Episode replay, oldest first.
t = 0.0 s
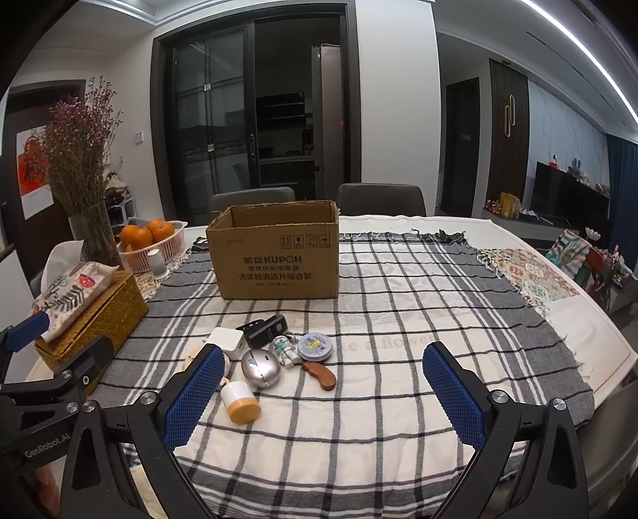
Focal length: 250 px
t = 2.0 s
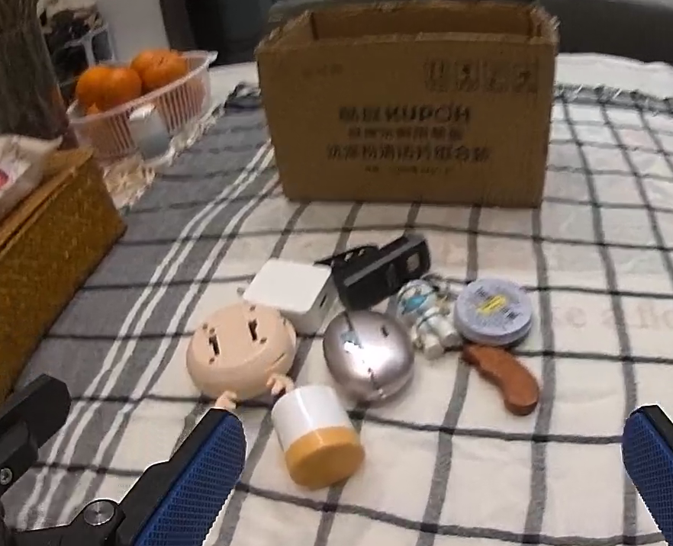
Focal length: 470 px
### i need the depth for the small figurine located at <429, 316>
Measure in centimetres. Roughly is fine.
about 28 cm

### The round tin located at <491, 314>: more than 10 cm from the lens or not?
yes

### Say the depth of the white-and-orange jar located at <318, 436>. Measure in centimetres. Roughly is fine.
about 21 cm

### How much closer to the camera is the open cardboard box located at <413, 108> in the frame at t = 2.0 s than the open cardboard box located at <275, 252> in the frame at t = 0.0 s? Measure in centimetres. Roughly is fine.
7 cm

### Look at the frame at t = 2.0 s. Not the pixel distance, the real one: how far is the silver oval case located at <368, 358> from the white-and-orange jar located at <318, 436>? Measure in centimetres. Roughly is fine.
about 6 cm

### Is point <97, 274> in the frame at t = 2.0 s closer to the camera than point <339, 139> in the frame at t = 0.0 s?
yes

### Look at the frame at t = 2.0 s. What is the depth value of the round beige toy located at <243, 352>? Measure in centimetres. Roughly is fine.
about 26 cm

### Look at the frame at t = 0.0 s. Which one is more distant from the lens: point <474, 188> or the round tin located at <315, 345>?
point <474, 188>

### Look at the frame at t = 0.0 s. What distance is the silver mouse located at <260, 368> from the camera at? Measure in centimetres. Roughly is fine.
about 29 cm

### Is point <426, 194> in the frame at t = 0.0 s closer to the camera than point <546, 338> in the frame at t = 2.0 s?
no

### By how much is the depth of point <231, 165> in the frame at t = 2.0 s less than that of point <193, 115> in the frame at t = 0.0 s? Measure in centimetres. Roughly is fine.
86 cm

